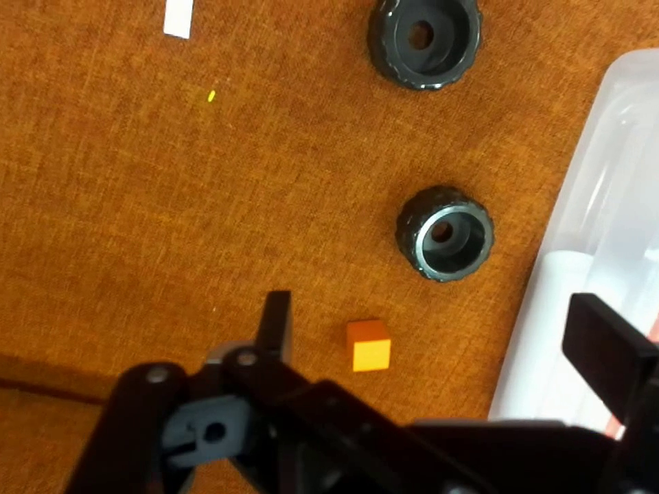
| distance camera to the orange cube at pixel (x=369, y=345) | 13.8 inches |
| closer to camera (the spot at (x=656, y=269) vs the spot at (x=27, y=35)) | the spot at (x=656, y=269) |
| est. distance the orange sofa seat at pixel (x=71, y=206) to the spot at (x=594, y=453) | 11.9 inches |
